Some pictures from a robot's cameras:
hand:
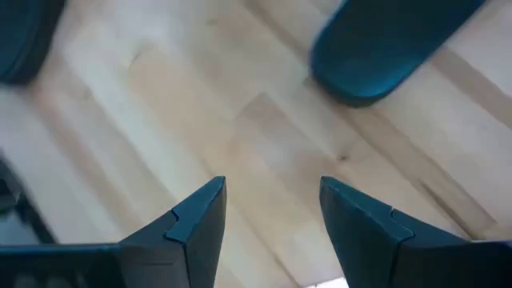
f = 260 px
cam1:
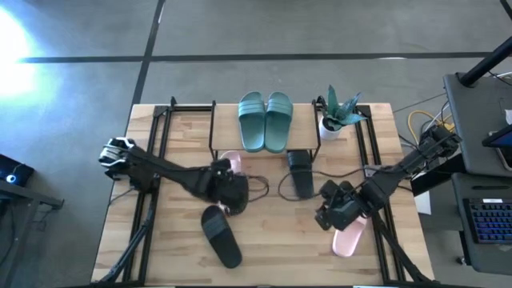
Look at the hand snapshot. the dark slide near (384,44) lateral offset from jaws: 8.5 cm right
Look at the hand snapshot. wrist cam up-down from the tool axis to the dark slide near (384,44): 5.8 cm up
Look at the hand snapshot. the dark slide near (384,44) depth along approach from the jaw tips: 11.0 cm
